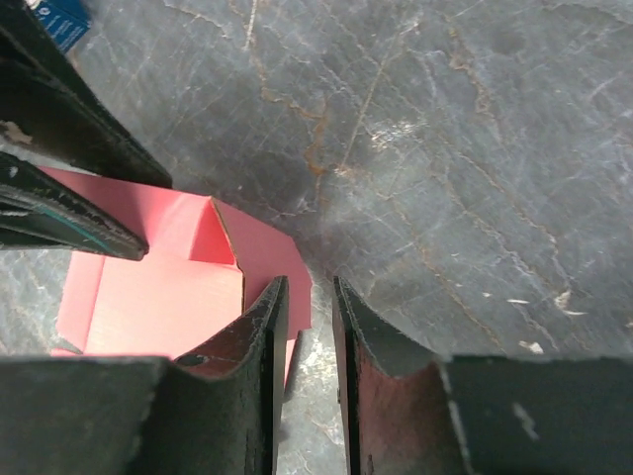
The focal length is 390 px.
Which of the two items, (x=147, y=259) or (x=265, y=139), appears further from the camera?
(x=147, y=259)

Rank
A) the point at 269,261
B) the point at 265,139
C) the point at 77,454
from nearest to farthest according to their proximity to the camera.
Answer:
the point at 77,454, the point at 269,261, the point at 265,139

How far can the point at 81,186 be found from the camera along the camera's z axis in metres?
0.152

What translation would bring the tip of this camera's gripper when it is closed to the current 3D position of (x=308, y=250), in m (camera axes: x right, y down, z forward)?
(-0.001, -0.012, 0.055)

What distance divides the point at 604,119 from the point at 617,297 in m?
0.074

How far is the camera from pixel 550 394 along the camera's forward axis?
32 millimetres

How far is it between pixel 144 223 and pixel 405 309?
0.123 metres

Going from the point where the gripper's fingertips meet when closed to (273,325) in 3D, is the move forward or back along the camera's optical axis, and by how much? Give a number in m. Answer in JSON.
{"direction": "back", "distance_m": 0.050}

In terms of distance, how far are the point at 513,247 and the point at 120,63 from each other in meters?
0.251

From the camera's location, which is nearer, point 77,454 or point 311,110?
point 77,454

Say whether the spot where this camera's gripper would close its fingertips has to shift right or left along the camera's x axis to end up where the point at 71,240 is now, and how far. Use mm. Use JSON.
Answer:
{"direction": "left", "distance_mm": 85}

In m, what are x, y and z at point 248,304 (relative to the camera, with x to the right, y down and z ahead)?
(-0.023, 0.023, 0.136)

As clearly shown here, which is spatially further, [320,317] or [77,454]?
[320,317]

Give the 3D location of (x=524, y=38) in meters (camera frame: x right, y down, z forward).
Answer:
(0.092, -0.088, 0.167)

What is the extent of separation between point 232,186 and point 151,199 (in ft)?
0.259

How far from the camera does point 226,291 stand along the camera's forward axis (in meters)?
0.219

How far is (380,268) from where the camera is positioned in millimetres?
192

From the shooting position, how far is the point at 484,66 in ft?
0.568

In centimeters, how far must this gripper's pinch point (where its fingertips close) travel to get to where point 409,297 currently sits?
6.3

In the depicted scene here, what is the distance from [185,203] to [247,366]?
8.5cm

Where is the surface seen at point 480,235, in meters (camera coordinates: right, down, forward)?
(0.076, -0.001, 0.176)

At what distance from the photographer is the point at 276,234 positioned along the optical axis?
186 mm

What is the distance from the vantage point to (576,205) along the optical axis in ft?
0.536

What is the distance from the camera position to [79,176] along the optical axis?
153 mm

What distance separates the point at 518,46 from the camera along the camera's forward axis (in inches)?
6.62

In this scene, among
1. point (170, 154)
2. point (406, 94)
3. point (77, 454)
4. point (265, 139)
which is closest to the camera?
point (77, 454)

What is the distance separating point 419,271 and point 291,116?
10.4 centimetres
